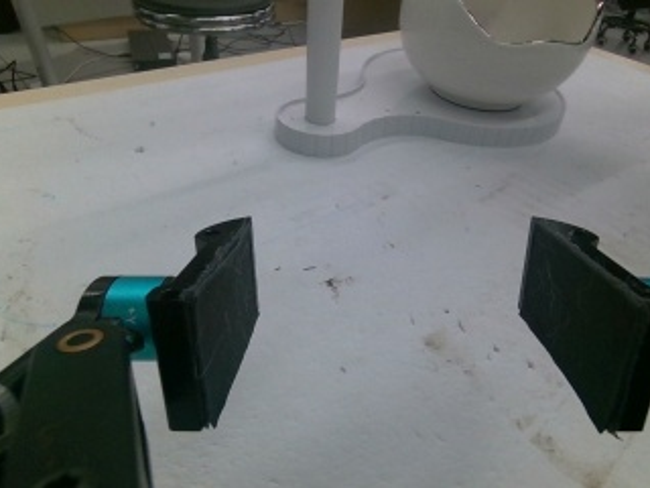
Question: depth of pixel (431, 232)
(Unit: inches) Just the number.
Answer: 9.1

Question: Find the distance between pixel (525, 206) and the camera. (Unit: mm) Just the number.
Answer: 255

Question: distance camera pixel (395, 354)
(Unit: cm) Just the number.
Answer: 17.3

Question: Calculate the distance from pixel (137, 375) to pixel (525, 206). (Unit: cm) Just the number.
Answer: 21.9

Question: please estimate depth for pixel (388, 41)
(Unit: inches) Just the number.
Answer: 19.1

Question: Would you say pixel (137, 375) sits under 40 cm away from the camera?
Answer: yep

